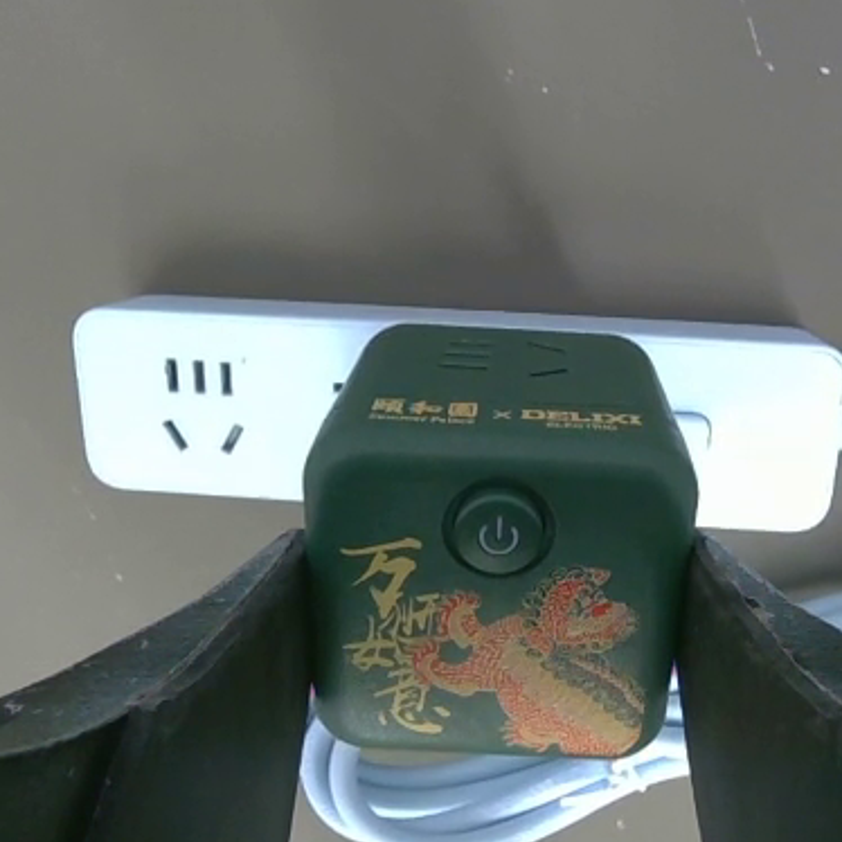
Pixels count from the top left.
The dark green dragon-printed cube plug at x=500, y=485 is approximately 54mm in width.
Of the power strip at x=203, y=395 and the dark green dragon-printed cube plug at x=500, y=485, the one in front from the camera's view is the dark green dragon-printed cube plug.
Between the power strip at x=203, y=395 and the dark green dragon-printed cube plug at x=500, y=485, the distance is 108mm.
